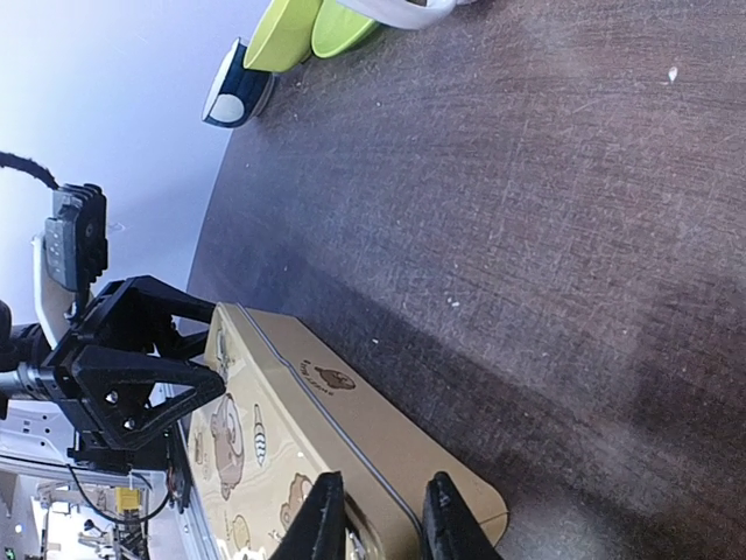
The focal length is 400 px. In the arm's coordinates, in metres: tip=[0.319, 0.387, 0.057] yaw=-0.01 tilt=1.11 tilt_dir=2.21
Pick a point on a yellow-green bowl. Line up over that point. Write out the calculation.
Yellow-green bowl: at (281, 41)
Going straight down, the gripper lands at: (386, 489)
Offset right in the picture: about -0.133 m
Offset up in the picture: about 0.330 m
Picture right, in the arm's axes = (cos(yaw), sin(yaw)) = (cos(-0.01), sin(-0.01)) = (1.000, -0.010)
Picture up, in the arm's axes = (-sin(yaw), cos(yaw)) = (0.010, 1.000)
Move = offset right * picture right + offset up * picture up = -0.133 * (1.000, -0.010) + 0.330 * (0.010, 1.000) = (-0.130, 0.331) m
Goal = tip + move = (0.319, 0.387) + (-0.130, 0.331) = (0.189, 0.718) m
Distance to move = sqrt((-0.130)^2 + 0.331^2) = 0.356 m
Already lined up (within 0.02 m)? 0.356 >= 0.02, so no
